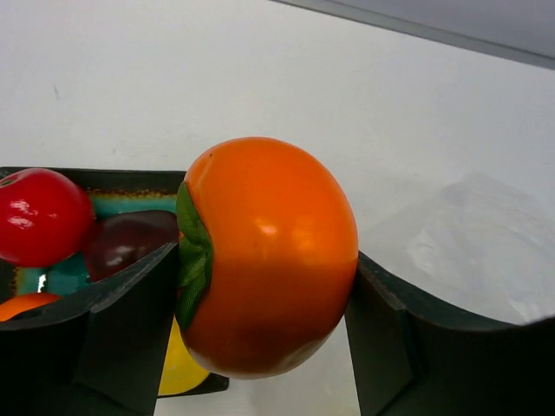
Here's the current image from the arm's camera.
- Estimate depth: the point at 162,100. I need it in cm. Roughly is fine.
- 38 cm.
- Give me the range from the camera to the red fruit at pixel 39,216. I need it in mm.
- 252 mm.
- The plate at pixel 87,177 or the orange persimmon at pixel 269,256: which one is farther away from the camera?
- The plate.
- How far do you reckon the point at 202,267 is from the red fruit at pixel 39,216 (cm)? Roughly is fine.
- 21 cm.
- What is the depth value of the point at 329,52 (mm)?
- 451 mm.
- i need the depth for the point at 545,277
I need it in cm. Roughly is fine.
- 42 cm.
